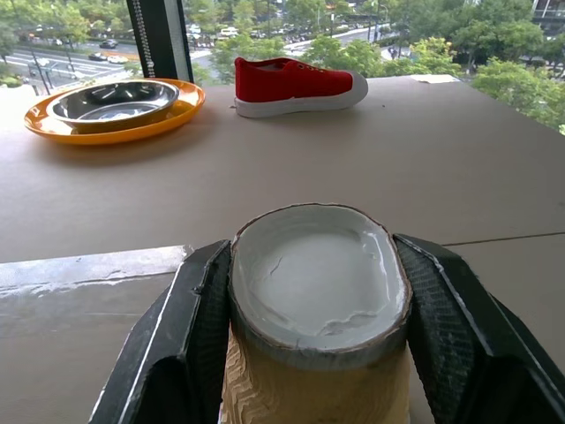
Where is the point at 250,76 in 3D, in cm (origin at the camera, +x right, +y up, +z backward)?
(-3.3, 16.8, -43.4)

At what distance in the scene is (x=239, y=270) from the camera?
0.092 metres

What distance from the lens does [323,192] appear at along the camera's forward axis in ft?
0.886

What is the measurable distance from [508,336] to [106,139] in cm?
37.6

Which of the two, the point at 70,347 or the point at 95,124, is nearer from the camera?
the point at 70,347

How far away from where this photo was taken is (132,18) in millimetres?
662

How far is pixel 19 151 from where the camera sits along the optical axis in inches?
13.85

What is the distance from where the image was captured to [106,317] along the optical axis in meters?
0.180

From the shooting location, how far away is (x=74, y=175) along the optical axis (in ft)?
1.013

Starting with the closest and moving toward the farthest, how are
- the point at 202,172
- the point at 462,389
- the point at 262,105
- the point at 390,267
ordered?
the point at 462,389
the point at 390,267
the point at 202,172
the point at 262,105

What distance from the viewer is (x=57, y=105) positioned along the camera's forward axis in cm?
40.0

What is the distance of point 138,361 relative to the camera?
60 mm

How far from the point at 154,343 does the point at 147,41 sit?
2.469 feet

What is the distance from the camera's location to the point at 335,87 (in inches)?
17.53

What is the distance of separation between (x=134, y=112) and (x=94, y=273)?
0.275 metres

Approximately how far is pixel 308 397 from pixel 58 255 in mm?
204

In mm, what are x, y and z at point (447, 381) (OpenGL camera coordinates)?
(33, -33, -67)

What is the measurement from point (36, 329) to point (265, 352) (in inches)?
6.22

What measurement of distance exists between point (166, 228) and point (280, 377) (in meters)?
0.180

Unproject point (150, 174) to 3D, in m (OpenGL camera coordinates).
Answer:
(-0.110, 0.032, -0.305)

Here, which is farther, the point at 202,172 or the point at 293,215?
the point at 202,172

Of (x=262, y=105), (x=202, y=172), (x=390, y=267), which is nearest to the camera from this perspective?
(x=390, y=267)

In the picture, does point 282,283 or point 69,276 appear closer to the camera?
point 282,283
